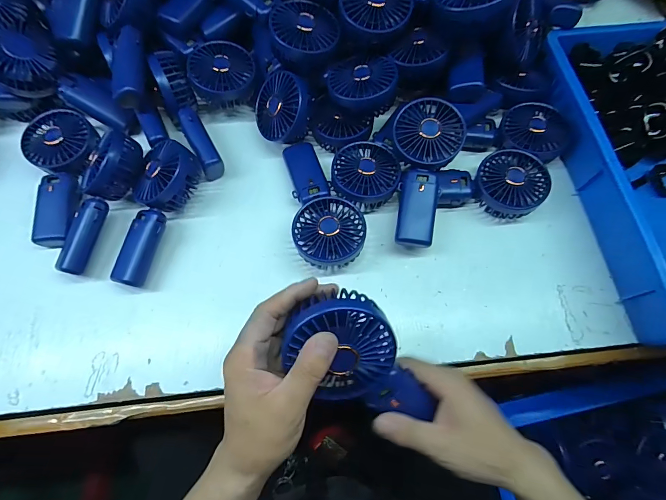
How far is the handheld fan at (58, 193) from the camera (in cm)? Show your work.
Edges: (76, 110), (33, 242)
True size: about 18.2 cm
Apparent size = sqrt((76 - 33)^2 + (242 - 110)^2) = 139 px
Focal length: about 360 px
Distance = focal length * true size / apparent size = 360 * 18.2 / 139 = 47.1 cm
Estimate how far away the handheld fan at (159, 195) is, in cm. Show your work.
Edges: (181, 145), (127, 285)
True size: about 18.3 cm
Apparent size = sqrt((181 - 127)^2 + (285 - 145)^2) = 150 px
Distance = focal length * true size / apparent size = 360 * 18.3 / 150 = 43.9 cm
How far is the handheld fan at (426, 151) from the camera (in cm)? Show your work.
Edges: (427, 97), (427, 247)
True size: about 18.4 cm
Apparent size = 247 - 97 = 150 px
Distance = focal length * true size / apparent size = 360 * 18.4 / 150 = 44.2 cm
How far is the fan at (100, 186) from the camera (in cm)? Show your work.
Edges: (131, 137), (57, 268)
True size: about 18.0 cm
Apparent size = sqrt((131 - 57)^2 + (268 - 137)^2) = 150 px
Distance = focal length * true size / apparent size = 360 * 18.0 / 150 = 43.2 cm
